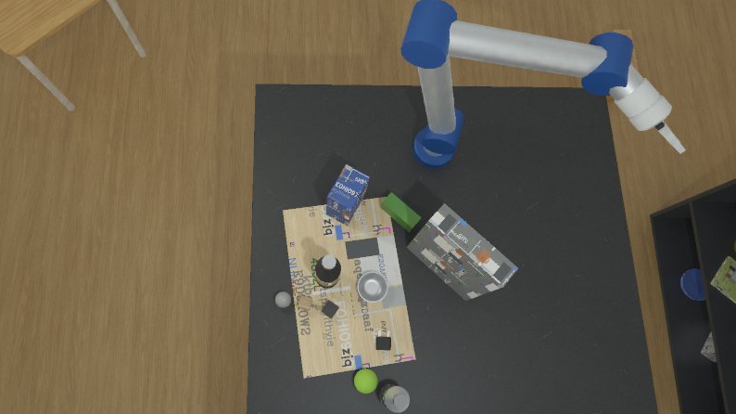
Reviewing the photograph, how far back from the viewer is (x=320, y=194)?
1.439m

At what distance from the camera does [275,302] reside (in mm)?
1327

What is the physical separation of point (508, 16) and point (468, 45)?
1.778 meters

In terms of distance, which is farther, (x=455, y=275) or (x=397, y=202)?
(x=397, y=202)

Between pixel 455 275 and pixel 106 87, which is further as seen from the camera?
pixel 106 87

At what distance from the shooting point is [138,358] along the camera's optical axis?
2.045 meters

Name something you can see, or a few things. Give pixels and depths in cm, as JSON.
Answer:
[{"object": "bowl", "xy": [373, 287], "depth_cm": 138.0}, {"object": "charger", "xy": [383, 342], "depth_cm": 132.9}, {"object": "box", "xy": [347, 195], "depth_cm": 126.7}]

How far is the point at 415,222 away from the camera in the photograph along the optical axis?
1.388m

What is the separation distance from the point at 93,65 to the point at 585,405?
2.299 metres

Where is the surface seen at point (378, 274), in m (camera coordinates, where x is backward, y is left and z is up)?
(-1.368, -0.027, -0.171)

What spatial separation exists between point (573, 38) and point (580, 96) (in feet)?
3.873

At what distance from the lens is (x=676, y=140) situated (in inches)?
43.68

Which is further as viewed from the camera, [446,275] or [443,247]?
[446,275]

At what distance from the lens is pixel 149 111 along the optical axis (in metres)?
2.311

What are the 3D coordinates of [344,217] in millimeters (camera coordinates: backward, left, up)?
(-1355, 60, -27)

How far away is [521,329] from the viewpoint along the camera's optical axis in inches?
54.79

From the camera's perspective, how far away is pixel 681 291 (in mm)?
2296

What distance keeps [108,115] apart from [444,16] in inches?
71.15
